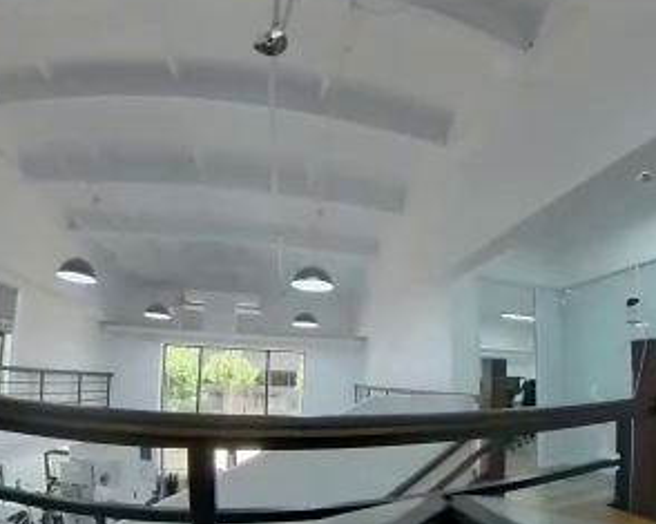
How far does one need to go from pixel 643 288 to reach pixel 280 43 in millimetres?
3954

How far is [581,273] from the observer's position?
338.8 cm

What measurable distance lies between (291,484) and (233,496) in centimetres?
39.0

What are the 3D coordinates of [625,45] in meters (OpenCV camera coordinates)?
(1.450, -1.296, 1.252)

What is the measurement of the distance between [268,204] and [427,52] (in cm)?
318.4

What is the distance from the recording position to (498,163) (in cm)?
247.7

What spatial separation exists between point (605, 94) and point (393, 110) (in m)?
2.441

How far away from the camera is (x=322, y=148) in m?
4.295

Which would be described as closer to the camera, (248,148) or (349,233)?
(248,148)

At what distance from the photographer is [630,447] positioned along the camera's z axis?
0.806 m

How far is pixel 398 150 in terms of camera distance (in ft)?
13.567

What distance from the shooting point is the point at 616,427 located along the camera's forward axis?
869mm

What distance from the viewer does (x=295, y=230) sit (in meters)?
5.953

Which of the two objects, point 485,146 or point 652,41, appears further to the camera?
point 485,146

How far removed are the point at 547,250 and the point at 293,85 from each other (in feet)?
11.293

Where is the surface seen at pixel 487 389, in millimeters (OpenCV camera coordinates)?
(1213, 992, 2293)

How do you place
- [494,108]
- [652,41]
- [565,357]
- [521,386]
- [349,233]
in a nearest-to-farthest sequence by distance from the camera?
1. [652,41]
2. [494,108]
3. [565,357]
4. [521,386]
5. [349,233]

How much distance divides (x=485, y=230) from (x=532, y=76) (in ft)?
4.169

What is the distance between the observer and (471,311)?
11.847ft

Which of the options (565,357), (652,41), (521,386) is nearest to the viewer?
(652,41)

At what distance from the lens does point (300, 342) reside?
20.361ft

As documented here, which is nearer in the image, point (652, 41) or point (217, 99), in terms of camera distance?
point (652, 41)

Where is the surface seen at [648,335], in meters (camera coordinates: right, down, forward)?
(3.278, 0.656, 2.400)
